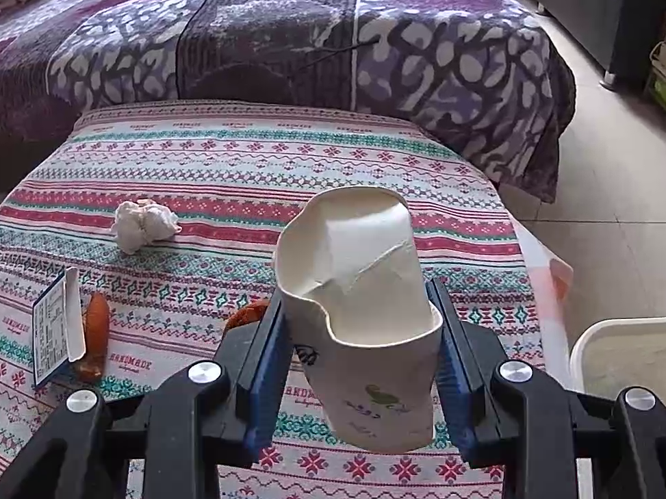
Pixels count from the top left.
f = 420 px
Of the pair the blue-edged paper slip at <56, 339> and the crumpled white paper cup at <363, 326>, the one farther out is the blue-edged paper slip.
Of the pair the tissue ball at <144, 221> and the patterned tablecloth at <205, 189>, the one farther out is the patterned tablecloth.
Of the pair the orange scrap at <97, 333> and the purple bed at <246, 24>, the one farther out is the purple bed.
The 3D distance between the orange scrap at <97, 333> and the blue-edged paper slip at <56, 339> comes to 3.5 centimetres.
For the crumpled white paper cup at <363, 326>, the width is 3.6 centimetres.
